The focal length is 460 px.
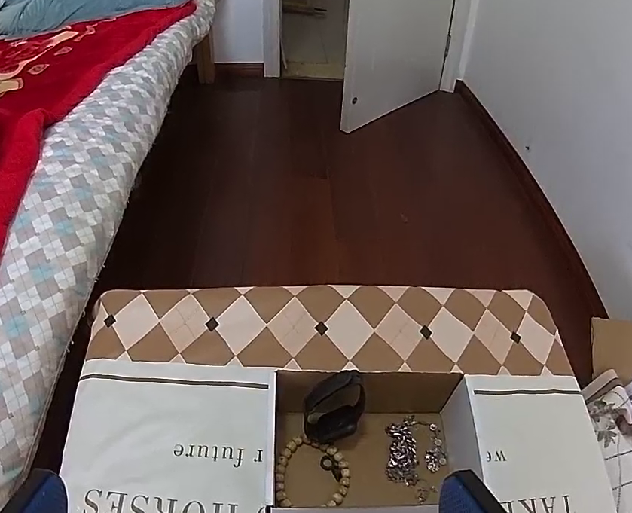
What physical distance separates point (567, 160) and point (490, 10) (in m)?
0.881

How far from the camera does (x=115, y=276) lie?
1142 mm

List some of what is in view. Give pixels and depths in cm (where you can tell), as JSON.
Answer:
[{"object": "bed", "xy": [67, 190], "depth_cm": 64.4}, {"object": "dark band", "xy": [334, 406]}, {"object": "bead bracelet", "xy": [316, 474]}]

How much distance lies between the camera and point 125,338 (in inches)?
18.76

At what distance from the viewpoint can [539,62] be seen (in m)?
1.432

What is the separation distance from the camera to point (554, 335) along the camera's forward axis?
53.5cm

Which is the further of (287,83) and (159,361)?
(287,83)

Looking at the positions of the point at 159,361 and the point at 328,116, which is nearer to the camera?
the point at 159,361

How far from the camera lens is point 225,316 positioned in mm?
511

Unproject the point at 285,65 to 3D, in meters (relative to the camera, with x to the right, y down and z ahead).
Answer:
(-0.128, -1.012, 2.288)

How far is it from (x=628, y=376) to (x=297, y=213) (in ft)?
3.259

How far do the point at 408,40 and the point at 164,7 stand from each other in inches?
37.92

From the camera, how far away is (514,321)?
1.791 feet

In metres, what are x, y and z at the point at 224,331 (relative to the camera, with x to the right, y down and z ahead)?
(-0.101, 0.081, 0.496)

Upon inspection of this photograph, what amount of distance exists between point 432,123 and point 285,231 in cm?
99.3

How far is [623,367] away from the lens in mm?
797

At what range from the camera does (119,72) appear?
0.970m

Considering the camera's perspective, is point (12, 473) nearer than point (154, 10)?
Yes
